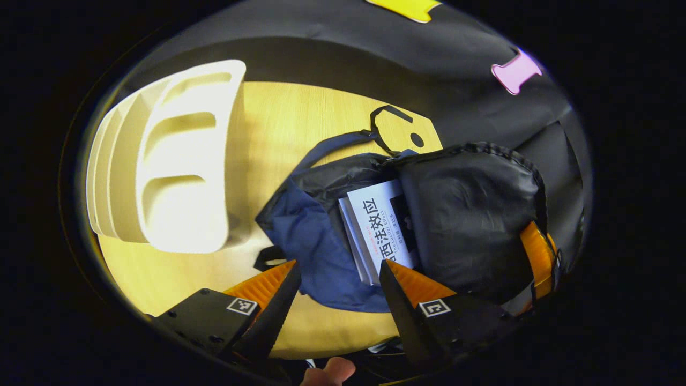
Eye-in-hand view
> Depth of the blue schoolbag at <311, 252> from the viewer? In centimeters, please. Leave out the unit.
23.3
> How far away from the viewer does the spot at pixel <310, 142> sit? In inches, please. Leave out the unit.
12.5
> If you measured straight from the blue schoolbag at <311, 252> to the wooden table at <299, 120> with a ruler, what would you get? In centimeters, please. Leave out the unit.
29.2
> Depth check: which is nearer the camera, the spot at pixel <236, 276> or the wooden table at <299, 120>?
spot at pixel <236, 276>
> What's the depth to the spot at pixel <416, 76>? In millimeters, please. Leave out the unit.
294
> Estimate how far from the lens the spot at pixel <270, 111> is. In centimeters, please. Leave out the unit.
30.2
